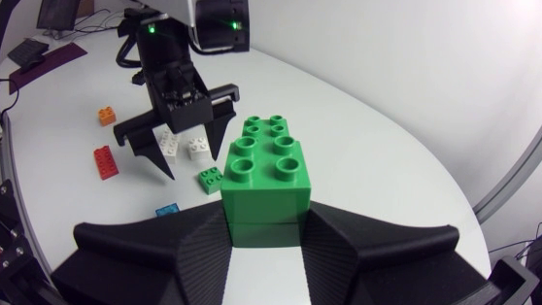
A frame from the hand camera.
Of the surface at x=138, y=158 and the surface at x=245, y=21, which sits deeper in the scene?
The surface at x=138, y=158 lies farther out.
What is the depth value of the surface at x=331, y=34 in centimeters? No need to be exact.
Roughly 65 cm from the viewpoint.
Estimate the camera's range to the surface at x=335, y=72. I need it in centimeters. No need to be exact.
That's 72 cm.
